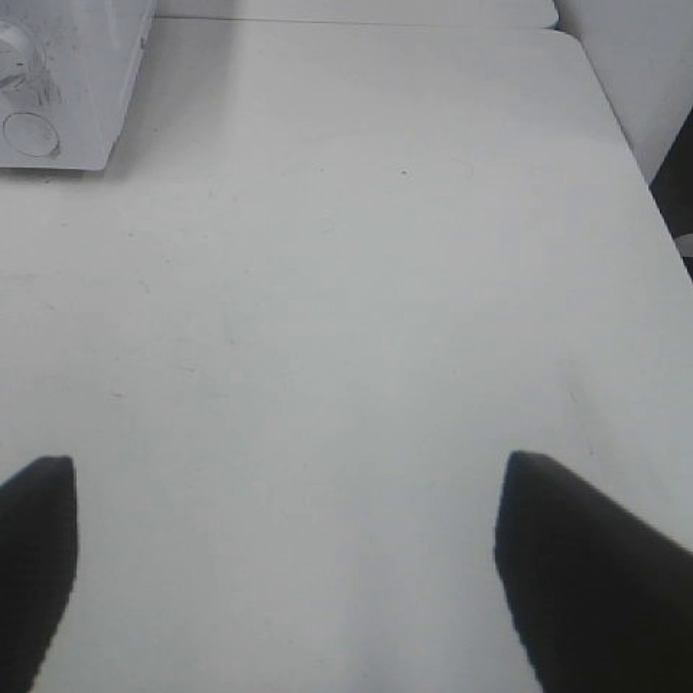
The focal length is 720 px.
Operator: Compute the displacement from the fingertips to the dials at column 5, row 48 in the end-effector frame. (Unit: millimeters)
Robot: Left by 158 mm, up by 68 mm, forward by 354 mm
